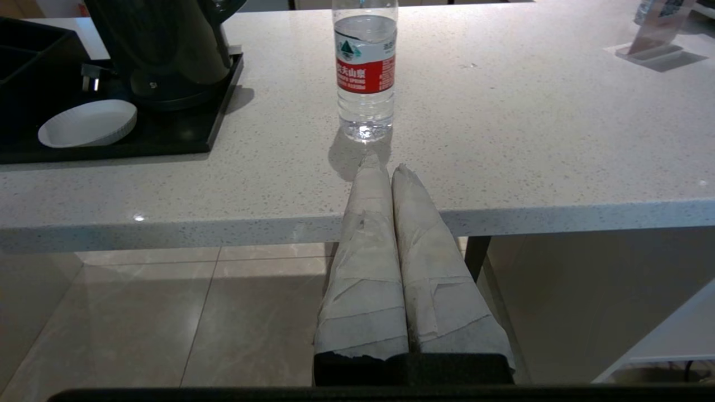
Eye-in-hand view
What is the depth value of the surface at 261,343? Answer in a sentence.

The depth is 115.4 centimetres.

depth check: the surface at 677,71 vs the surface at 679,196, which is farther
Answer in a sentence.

The surface at 677,71, it's more distant.

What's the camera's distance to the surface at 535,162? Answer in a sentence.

The camera is 34.7 centimetres from the surface at 535,162.

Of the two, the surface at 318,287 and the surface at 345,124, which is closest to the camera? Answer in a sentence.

The surface at 345,124 is closest.

